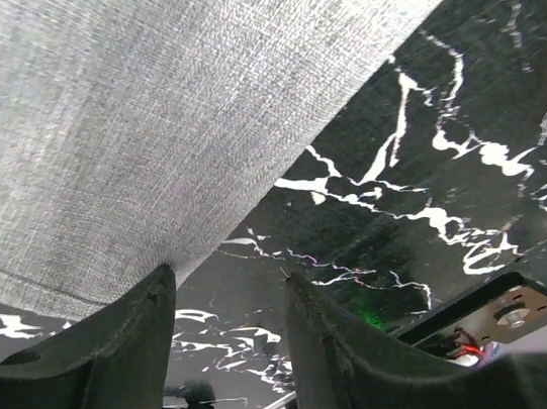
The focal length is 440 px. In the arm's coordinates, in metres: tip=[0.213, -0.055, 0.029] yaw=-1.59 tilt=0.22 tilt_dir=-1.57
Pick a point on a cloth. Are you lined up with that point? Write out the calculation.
Cloth: at (65, 119)
Where the gripper would land: (218, 238)
Offset right in the image ≈ -0.038 m
Offset up in the image ≈ 0.057 m
Image right, in the arm's axes = (cos(yaw), sin(yaw)) = (cos(-1.59), sin(-1.59)) = (-0.019, -1.000)
Image up, in the arm's axes = (-sin(yaw), cos(yaw)) = (1.000, -0.019)
Move = offset right × image right + offset up × image up = -0.038 × (-0.019, -1.000) + 0.057 × (1.000, -0.019) = (0.058, 0.037) m
Target = tip + move = (0.213, -0.055) + (0.058, 0.037) = (0.271, -0.018) m
Length of the move = √(0.058² + 0.037²) = 0.069 m
Lined up (within 0.02 m)? 0.069 ≥ 0.02, so no
